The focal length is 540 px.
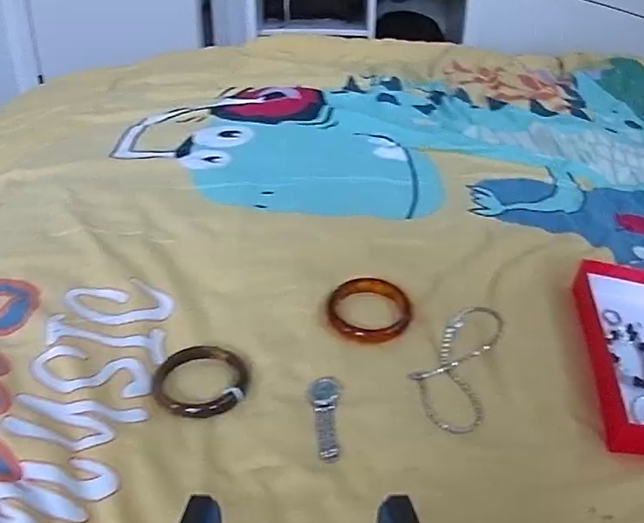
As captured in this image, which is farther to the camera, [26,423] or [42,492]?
[26,423]

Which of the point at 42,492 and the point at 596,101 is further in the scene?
the point at 596,101

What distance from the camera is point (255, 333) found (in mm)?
454

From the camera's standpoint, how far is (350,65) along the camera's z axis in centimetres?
107.6

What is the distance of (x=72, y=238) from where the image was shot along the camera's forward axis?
0.56 meters

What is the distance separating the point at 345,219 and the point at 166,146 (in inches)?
13.09

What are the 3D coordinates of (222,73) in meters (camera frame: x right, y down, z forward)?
(-0.202, -0.404, 1.079)

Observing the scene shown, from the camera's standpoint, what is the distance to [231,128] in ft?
2.67

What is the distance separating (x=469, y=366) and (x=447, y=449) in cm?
8.7

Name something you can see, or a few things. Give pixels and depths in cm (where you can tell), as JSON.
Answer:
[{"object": "watch", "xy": [327, 418], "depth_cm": 38.4}, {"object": "amber bangle", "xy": [369, 306]}, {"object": "yellow bedspread", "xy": [221, 219], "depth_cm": 59.3}, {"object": "dark bangle", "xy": [203, 383]}, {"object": "silver chain", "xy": [450, 360]}]

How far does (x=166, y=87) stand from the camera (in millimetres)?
1031

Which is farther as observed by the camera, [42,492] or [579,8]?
[579,8]

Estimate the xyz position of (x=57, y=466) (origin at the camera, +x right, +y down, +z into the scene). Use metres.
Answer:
(-0.188, 0.138, 0.324)

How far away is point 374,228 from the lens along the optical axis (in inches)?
22.97

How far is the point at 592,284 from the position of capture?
50.6 cm

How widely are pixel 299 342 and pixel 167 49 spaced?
1.91 m

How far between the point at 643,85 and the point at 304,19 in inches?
42.72

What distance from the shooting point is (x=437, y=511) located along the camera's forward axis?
0.32 meters
